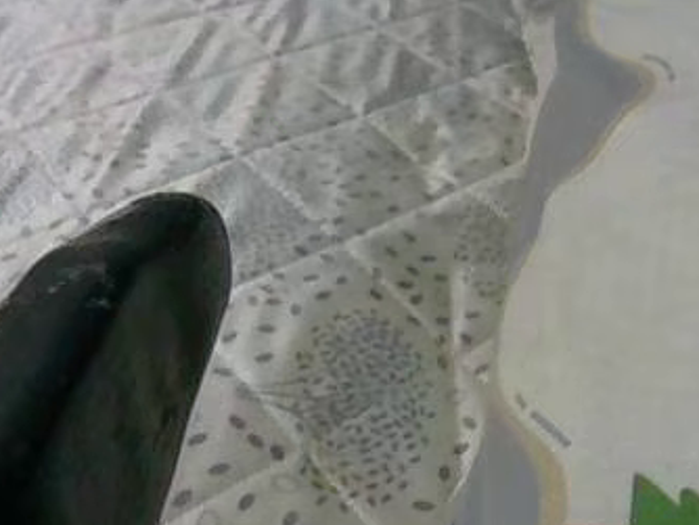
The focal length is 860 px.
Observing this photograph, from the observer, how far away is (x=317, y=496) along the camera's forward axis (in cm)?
36.4

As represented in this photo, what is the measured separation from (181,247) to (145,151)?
463mm

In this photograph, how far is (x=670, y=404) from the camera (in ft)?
0.759

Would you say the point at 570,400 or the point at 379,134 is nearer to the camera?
the point at 570,400

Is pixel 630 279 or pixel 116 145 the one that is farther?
pixel 116 145

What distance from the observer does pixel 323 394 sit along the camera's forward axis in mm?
401

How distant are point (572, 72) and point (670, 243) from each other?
155 mm

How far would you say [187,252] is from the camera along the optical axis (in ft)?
0.303

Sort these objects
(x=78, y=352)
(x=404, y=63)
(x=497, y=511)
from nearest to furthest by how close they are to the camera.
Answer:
(x=78, y=352), (x=497, y=511), (x=404, y=63)

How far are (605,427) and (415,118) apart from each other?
1.206ft

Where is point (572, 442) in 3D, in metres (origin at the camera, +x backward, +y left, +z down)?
(-0.239, -0.062, 0.050)

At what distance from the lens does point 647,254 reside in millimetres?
275

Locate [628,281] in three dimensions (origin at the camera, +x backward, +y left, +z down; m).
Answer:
(-0.271, -0.090, 0.006)

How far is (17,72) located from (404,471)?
0.401m

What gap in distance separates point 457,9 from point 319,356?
0.395 meters

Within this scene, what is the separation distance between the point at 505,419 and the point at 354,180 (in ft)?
0.894

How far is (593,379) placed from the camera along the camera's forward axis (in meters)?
0.251

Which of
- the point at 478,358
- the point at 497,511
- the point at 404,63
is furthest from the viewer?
the point at 404,63

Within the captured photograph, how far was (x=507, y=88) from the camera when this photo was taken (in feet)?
1.990

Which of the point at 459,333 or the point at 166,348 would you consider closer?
the point at 166,348

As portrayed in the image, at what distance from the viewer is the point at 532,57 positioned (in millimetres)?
642

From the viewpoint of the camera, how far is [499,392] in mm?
283

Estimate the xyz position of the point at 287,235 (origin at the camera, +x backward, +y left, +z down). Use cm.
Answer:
(-48.1, 3.3, -1.6)
